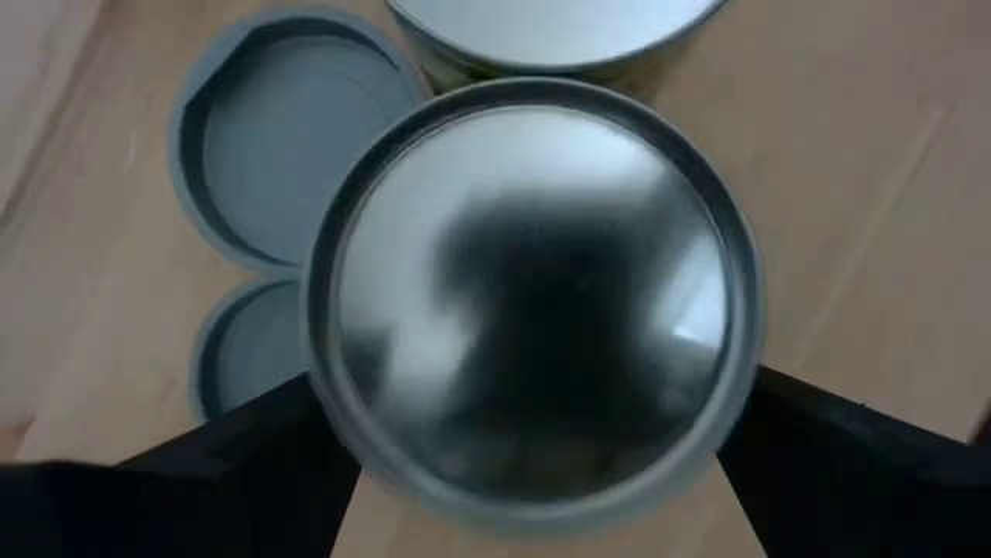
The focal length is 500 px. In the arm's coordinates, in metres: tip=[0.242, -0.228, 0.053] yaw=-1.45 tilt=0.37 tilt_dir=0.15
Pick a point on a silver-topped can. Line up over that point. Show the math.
Silver-topped can: pixel (534, 295)
Where the gripper would land: (545, 371)
Offset right in the image: about -0.004 m
Offset up in the image: about 0.017 m
Image right, in the arm's axes = (cos(yaw), sin(yaw)) = (cos(-1.45), sin(-1.45)) = (0.121, -0.993)
Image up, in the arm's axes = (-sin(yaw), cos(yaw)) = (0.993, 0.121)
Move = offset right * image right + offset up * image up = -0.004 * (0.121, -0.993) + 0.017 * (0.993, 0.121) = (0.016, 0.006) m
New position = tip + move = (0.242, -0.228) + (0.016, 0.006) = (0.258, -0.222) m
Distance to move = sqrt(0.016^2 + 0.006^2) = 0.017 m
Lined up before the move (within 0.02 m)? 0.017 < 0.02, so yes
